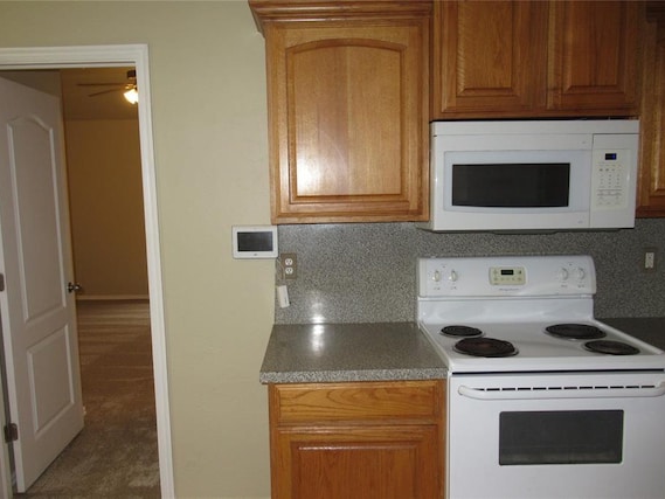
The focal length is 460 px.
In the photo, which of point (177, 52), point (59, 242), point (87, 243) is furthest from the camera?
point (87, 243)

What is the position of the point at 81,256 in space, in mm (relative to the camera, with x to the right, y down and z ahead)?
(-3605, 100, 6423)

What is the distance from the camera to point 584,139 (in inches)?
66.0

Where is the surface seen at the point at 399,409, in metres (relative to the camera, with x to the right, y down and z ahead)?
(0.22, 0.54, 1.56)

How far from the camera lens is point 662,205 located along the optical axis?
1.80m

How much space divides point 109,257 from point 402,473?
6010mm

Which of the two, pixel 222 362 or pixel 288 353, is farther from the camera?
pixel 222 362

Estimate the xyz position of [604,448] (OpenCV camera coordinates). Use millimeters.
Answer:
(909, 665, 1565)

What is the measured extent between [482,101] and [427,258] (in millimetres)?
666

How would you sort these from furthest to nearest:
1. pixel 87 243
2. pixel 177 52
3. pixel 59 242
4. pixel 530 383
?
pixel 87 243
pixel 59 242
pixel 177 52
pixel 530 383

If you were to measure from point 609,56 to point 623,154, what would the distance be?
35 centimetres

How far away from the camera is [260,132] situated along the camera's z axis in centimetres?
195

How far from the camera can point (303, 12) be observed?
1.61 meters

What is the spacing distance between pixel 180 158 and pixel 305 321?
90 cm

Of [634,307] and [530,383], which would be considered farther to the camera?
[634,307]

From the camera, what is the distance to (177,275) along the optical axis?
78.8 inches

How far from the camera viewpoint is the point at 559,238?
2067 mm

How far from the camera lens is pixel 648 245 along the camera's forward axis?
209 centimetres

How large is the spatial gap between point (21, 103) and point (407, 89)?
78.4 inches

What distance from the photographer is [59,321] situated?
2.56 m

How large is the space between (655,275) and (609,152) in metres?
0.76

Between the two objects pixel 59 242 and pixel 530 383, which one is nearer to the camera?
pixel 530 383

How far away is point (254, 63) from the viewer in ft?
6.33
